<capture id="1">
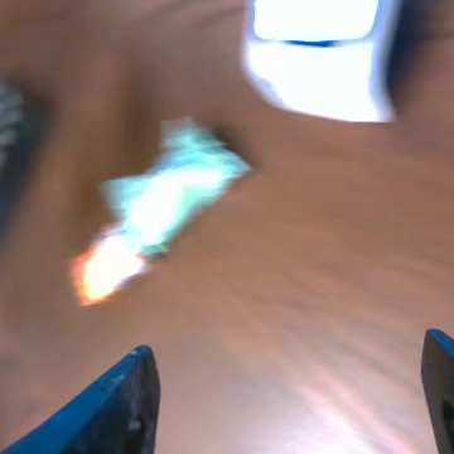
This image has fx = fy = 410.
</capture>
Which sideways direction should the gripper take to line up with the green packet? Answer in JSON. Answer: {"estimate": "left"}
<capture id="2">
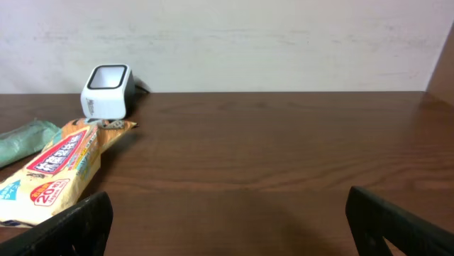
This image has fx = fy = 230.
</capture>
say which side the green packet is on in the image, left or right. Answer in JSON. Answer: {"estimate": "left"}
